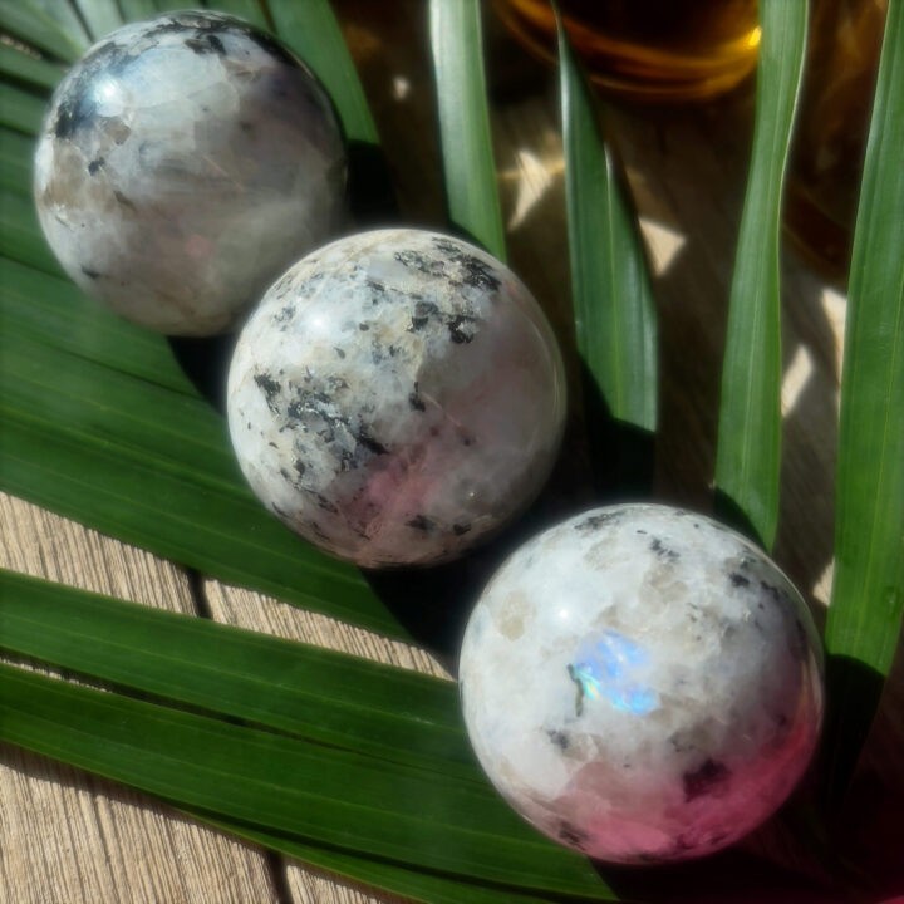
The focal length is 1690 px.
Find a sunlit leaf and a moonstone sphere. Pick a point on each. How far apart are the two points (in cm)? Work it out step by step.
Sunlit leaf: pixel (604, 260), depth ≈ 32.1 cm
Moonstone sphere: pixel (643, 683), depth ≈ 25.6 cm
Difference in the image plane ≈ 7.1 cm
Depth difference = 32.1 - 25.6 = 6.5 cm
Straight-line distance = √(difference in the image plane² + depth difference²) = √(7.1² + 6.5²) = 9.6 cm
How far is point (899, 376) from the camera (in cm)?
28.6
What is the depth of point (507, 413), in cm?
28.2
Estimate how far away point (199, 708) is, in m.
0.308
